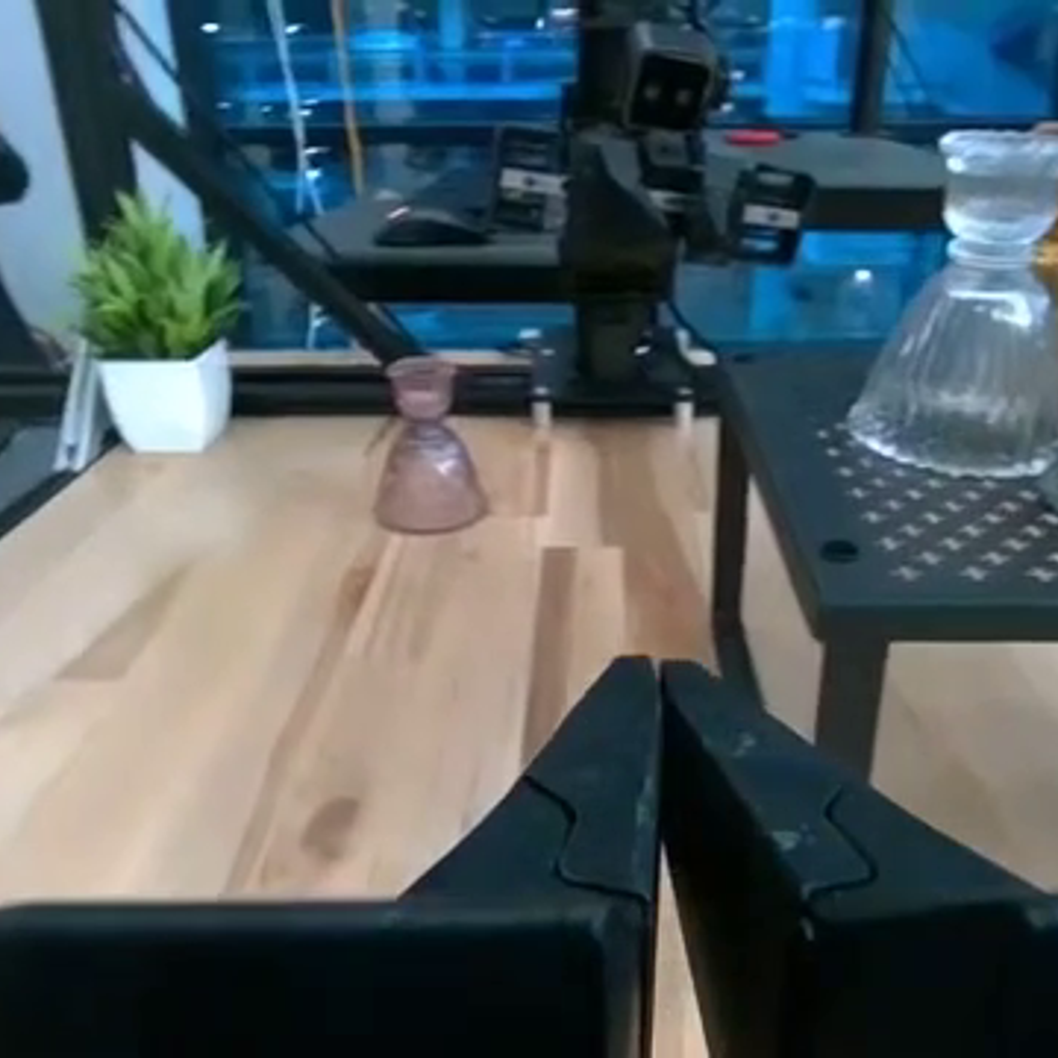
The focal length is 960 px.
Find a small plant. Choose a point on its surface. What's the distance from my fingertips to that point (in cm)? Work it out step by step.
Where the fingertips would meet: pixel (672, 693), depth ≈ 10.9 cm
Small plant: pixel (160, 283), depth ≈ 63.0 cm
Ahead = object depth - fingertip depth = 63.0 - 10.9 = 52.1 cm
Right of the fingertips ≈ -28.9 cm
Down from the fingertips ≈ -18.3 cm
Total distance = √(ahead² + right² + down²) = √(52.1² + (-28.9)² + (-18.3)²) = 62.3 cm
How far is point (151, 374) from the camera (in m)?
0.64
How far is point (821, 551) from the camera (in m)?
0.23
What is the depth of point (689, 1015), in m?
0.27
